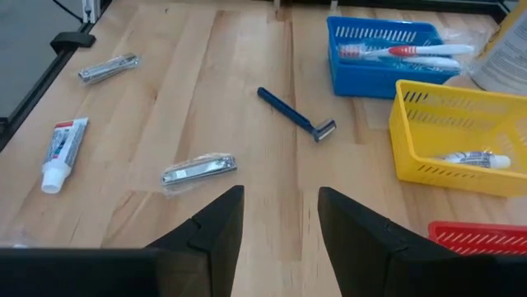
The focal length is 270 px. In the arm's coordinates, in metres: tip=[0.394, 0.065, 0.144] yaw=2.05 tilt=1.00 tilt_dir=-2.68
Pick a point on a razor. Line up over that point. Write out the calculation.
Razor: at (323, 130)
Going straight down, the gripper lands at: (268, 277)
Offset right in the picture ≈ 0.065 m
Offset up in the picture ≈ 0.152 m
Picture right, in the arm's axes = (cos(yaw), sin(yaw)) = (cos(2.05), sin(2.05)) = (-0.461, 0.887)
Picture up, in the arm's axes = (-sin(yaw), cos(yaw)) = (-0.887, -0.461)
Move = offset right × picture right + offset up × picture up = 0.065 × (-0.461, 0.887) + 0.152 × (-0.887, -0.461) = (-0.165, -0.012) m
Target = tip + move = (0.394, 0.065) + (-0.165, -0.012) = (0.229, 0.053) m
Distance to move = √((-0.165)² + (-0.012)²) = 0.165 m
Already lined up (within 0.02 m)? 0.165 ≥ 0.02, so no
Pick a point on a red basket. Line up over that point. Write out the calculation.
Red basket: at (469, 238)
Going straight down, the gripper lands at: (268, 277)
Offset right in the picture ≈ 0.166 m
Offset up in the picture ≈ 0.022 m
Picture right, in the arm's axes = (cos(yaw), sin(yaw)) = (cos(2.05), sin(2.05)) = (-0.461, 0.887)
Picture up, in the arm's axes = (-sin(yaw), cos(yaw)) = (-0.887, -0.461)
Move = offset right × picture right + offset up × picture up = 0.166 × (-0.461, 0.887) + 0.022 × (-0.887, -0.461) = (-0.096, 0.137) m
Target = tip + move = (0.394, 0.065) + (-0.096, 0.137) = (0.298, 0.202) m
Distance to move = √((-0.096)² + 0.137²) = 0.167 m
Already lined up (within 0.02 m)? 0.167 ≥ 0.02, so no
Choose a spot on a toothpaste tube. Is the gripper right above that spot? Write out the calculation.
Toothpaste tube: at (68, 133)
Going straight down, the gripper lands at: (268, 277)
Offset right in the picture ≈ -0.226 m
Offset up in the picture ≈ 0.147 m
Picture right, in the arm's axes = (cos(yaw), sin(yaw)) = (cos(2.05), sin(2.05)) = (-0.461, 0.887)
Picture up, in the arm's axes = (-sin(yaw), cos(yaw)) = (-0.887, -0.461)
Move = offset right × picture right + offset up × picture up = -0.226 × (-0.461, 0.887) + 0.147 × (-0.887, -0.461) = (-0.026, -0.268) m
Target = tip + move = (0.394, 0.065) + (-0.026, -0.268) = (0.368, -0.203) m
Distance to move = √((-0.026)² + (-0.268)²) = 0.269 m
Lined up (within 0.02 m)? 0.269 ≥ 0.02, so no
